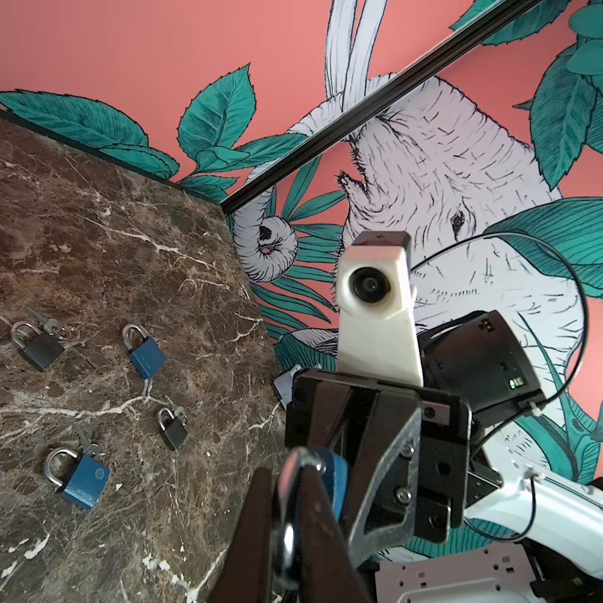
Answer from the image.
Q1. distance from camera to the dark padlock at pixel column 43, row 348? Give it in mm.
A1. Looking through the camera, the dark padlock at pixel column 43, row 348 is about 355mm away.

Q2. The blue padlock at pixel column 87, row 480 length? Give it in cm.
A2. The longest measurement of the blue padlock at pixel column 87, row 480 is around 6.2cm.

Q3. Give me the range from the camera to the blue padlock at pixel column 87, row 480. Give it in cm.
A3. The distance from the camera to the blue padlock at pixel column 87, row 480 is 33.6cm.

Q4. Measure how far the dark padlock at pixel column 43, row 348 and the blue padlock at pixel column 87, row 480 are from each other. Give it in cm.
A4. The distance separating the dark padlock at pixel column 43, row 348 and the blue padlock at pixel column 87, row 480 is roughly 13.4cm.

